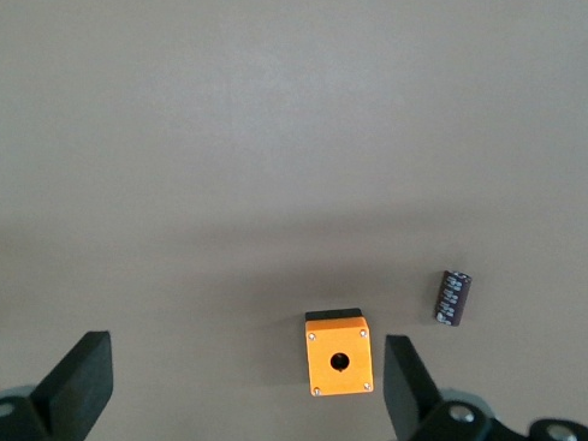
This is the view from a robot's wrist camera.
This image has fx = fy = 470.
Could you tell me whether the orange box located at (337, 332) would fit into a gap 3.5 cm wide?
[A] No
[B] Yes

[A] No

